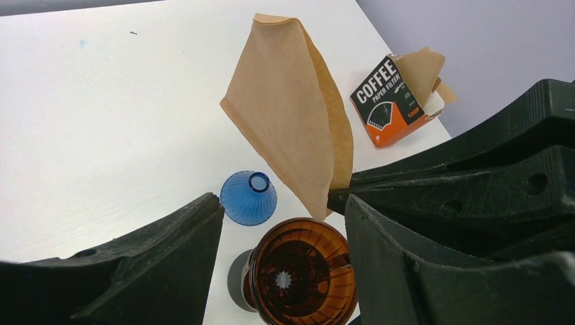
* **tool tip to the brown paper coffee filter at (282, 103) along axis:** 4 centimetres
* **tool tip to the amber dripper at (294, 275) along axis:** 3 centimetres
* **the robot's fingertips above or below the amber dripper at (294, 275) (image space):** above
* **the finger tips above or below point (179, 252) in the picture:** above
